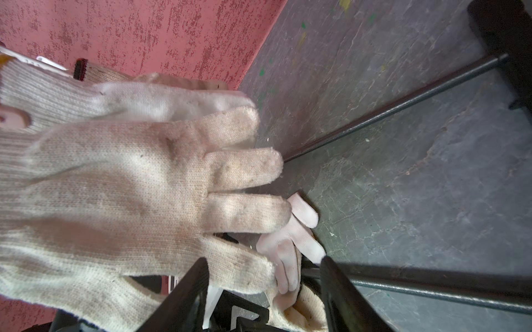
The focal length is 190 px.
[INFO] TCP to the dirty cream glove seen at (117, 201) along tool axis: 0.032 m
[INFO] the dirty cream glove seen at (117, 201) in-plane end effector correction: left 0.093 m, up 0.015 m
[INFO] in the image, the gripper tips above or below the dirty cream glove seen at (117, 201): below
